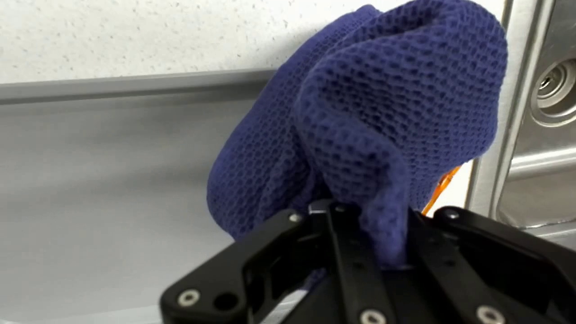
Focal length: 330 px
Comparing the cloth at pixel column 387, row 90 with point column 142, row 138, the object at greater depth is point column 142, row 138.
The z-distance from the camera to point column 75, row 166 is 29.9 cm.
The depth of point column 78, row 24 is 24.6 cm.
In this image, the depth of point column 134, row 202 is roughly 32.5 cm.
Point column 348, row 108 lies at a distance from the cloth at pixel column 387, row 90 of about 1.6 cm.
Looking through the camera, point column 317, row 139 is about 12.2 cm away.
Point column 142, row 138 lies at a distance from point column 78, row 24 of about 9.9 cm.
